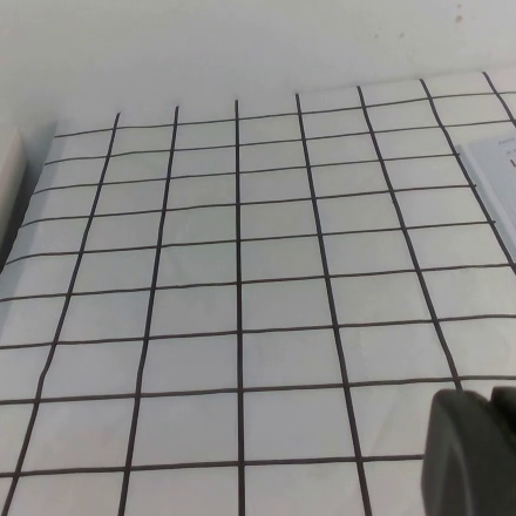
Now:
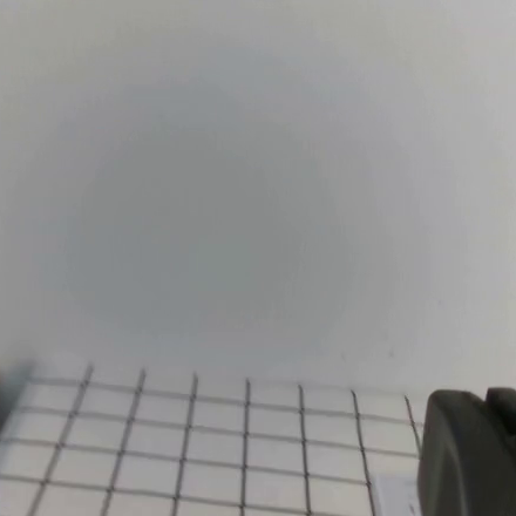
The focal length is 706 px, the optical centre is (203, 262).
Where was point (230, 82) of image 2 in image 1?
out of view
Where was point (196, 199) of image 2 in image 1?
out of view
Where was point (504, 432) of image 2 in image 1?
on the gripper
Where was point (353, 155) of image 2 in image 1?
out of view
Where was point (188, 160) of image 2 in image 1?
out of view
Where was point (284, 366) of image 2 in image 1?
[335, 60]
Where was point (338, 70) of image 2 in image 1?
out of view
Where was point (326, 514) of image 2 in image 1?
[410, 188]
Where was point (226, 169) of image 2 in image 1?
out of view
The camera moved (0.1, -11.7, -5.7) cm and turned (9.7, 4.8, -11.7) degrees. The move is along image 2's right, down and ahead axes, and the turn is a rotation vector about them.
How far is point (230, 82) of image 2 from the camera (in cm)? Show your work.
Match in image 1: out of view, so can't triangulate
Estimated depth ~ 44.1 cm
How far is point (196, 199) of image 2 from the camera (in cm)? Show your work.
Match in image 1: out of view, so can't triangulate
Estimated depth ~ 48.1 cm
